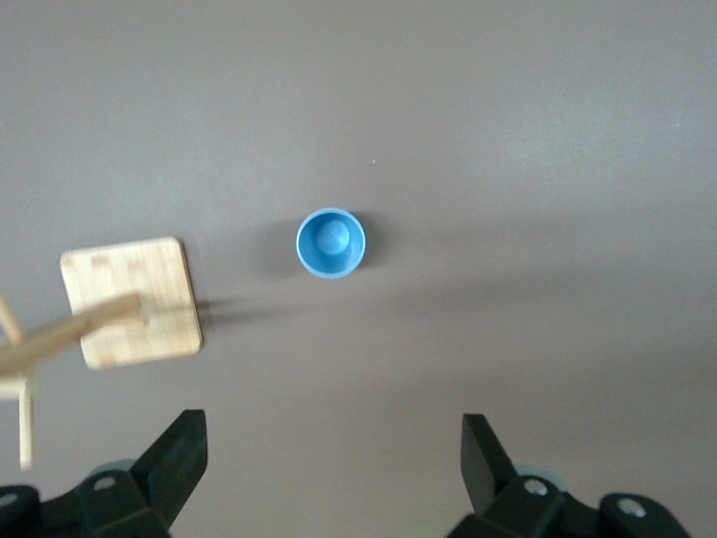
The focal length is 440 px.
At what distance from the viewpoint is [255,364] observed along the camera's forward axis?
62.5 centimetres

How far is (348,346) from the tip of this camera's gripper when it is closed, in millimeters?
467

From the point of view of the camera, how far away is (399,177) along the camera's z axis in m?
0.595

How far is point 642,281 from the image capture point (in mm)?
641

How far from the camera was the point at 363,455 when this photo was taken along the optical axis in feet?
2.158

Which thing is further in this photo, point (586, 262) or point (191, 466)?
point (586, 262)

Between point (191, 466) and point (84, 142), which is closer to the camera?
point (191, 466)

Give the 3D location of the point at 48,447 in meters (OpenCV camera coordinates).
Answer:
(-0.456, 0.253, 0.626)

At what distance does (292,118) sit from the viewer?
0.575 meters

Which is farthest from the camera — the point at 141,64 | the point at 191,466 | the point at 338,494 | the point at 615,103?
the point at 338,494

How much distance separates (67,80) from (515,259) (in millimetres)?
643

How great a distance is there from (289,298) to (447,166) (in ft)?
0.939

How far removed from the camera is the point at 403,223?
0.606 m

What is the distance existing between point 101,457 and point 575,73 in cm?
86.9

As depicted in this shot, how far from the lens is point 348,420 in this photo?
0.647m

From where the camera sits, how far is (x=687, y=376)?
67.0 centimetres

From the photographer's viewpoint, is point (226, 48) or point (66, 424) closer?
point (226, 48)

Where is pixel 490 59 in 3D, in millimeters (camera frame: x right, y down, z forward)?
(172, -287, 578)

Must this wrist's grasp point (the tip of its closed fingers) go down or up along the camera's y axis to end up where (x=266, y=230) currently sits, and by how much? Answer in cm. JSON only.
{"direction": "up", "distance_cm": 12.2}

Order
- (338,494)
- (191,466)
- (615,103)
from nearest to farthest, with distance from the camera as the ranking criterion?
(191,466) → (615,103) → (338,494)

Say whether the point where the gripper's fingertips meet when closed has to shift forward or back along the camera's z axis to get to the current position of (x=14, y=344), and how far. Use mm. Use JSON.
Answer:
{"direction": "forward", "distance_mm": 197}

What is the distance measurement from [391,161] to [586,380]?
1.454ft

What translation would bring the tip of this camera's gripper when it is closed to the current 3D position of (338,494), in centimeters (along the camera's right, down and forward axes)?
(-2.5, 27.8, 50.2)

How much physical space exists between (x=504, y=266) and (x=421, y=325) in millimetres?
147

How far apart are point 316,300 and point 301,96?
0.904 ft

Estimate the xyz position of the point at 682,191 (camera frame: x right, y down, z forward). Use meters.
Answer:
(0.465, -0.120, 0.623)

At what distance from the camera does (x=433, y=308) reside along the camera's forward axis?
62.8 centimetres
